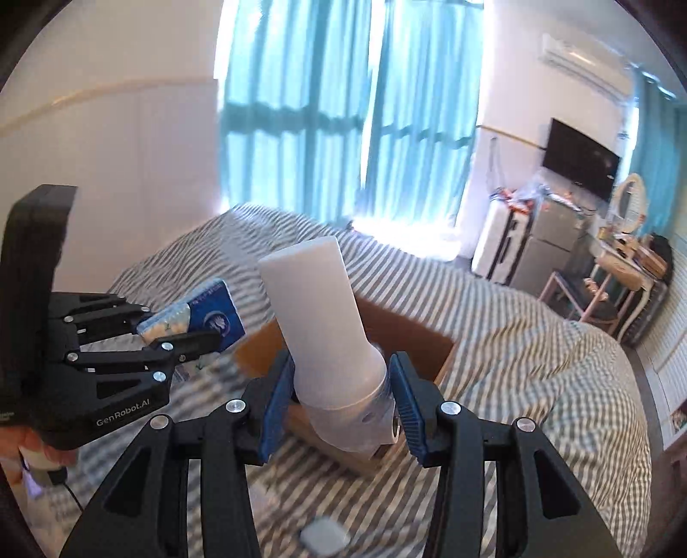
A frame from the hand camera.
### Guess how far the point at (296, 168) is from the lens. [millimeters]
1397

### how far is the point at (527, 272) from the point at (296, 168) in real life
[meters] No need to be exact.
1.73

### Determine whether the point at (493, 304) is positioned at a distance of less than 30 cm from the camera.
no

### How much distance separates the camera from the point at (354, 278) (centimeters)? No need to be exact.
57

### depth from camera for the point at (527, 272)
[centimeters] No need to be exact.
161

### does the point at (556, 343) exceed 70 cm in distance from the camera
no

